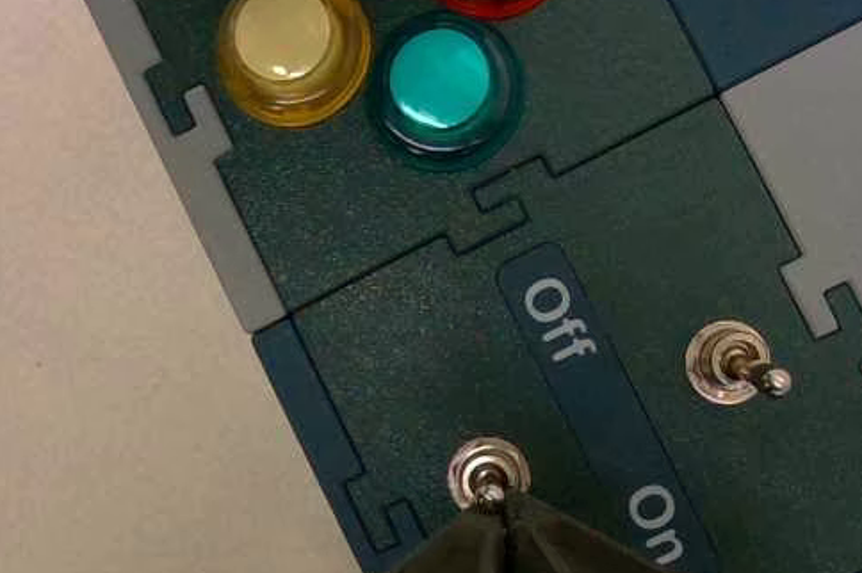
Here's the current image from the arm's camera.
Work out how far the bottom switch is from the camera's viewpoint. Give it in meters.
=> About 0.157 m
Can you estimate how wide the twin silver toggle actually is? Give it in meters.
=> About 0.016 m
Could you estimate how far the twin silver toggle is from the camera? Give it in meters.
=> About 0.148 m
